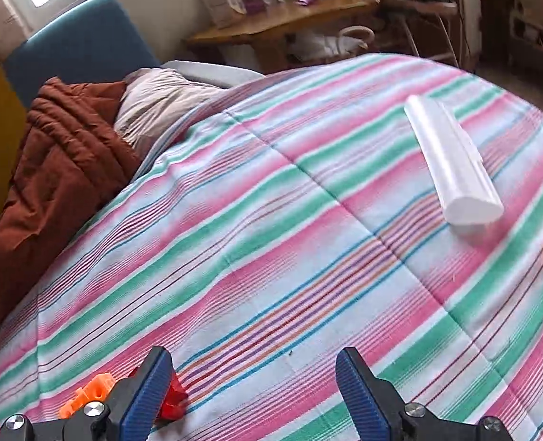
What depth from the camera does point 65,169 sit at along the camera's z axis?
29.8 centimetres

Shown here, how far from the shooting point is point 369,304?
0.539 ft

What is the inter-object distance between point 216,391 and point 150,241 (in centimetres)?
15.3

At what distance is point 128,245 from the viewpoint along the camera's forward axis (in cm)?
25.7

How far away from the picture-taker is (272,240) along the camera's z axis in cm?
21.6

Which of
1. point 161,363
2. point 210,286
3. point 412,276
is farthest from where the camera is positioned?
point 210,286

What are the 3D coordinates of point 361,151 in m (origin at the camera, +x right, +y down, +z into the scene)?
(0.081, -0.065, 0.253)

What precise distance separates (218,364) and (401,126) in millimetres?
267

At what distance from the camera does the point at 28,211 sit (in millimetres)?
285

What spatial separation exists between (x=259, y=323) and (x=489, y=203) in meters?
0.177

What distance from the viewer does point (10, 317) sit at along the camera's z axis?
249mm

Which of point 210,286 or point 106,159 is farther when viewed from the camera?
point 106,159

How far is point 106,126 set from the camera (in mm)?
365

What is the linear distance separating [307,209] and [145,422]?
18.6 cm

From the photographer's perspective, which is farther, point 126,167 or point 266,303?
point 126,167

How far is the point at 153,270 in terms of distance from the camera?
229 millimetres

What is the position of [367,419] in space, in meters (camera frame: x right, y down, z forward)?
(0.031, 0.060, 0.071)

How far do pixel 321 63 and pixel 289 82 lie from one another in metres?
0.458

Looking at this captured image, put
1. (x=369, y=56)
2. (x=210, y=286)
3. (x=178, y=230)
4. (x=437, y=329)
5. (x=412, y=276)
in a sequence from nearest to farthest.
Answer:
(x=437, y=329) → (x=412, y=276) → (x=210, y=286) → (x=178, y=230) → (x=369, y=56)

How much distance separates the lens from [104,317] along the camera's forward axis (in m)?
0.211

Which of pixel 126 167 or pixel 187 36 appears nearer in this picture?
pixel 126 167

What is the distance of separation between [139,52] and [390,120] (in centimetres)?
70.7

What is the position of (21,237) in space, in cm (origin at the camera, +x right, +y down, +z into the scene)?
(-30.0, 0.4, 25.8)
